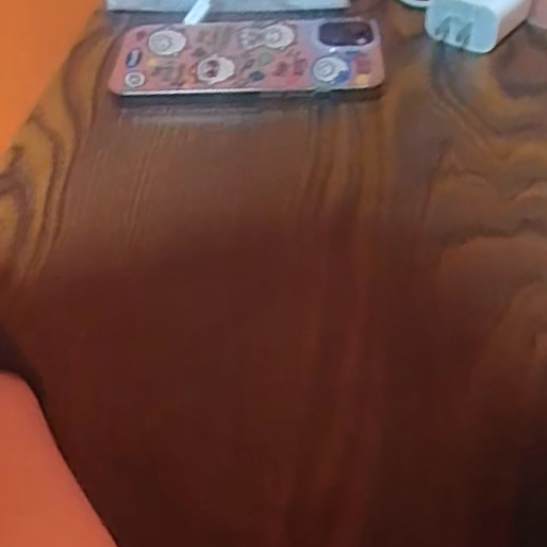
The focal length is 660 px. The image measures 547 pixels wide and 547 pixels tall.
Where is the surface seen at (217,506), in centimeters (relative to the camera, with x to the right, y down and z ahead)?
(-1.7, 6.9, 20.1)

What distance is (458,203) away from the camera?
28.1 centimetres

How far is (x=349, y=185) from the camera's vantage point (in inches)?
11.39

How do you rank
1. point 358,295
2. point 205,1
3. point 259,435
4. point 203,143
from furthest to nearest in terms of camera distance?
point 205,1, point 203,143, point 358,295, point 259,435

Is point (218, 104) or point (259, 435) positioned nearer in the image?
point (259, 435)

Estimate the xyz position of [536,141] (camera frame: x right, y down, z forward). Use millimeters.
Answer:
(121, -61, 303)

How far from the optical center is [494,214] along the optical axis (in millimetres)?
275

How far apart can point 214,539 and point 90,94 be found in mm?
240

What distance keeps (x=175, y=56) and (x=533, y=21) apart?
199 millimetres

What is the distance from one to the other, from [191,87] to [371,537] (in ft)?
0.747

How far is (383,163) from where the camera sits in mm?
298

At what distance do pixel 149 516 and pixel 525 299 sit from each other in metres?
0.152

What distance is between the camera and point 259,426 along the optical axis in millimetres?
218

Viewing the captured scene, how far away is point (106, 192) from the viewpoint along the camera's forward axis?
0.300 metres

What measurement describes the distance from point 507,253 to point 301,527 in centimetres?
13.4

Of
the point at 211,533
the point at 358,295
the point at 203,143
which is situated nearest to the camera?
the point at 211,533

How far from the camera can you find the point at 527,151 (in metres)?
0.298

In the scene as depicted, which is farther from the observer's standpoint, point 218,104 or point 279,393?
point 218,104

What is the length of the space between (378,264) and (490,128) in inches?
4.07

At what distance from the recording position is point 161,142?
12.40 inches

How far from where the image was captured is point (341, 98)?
32.2 centimetres

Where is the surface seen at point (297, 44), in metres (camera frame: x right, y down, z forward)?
(0.013, -0.121, 0.342)
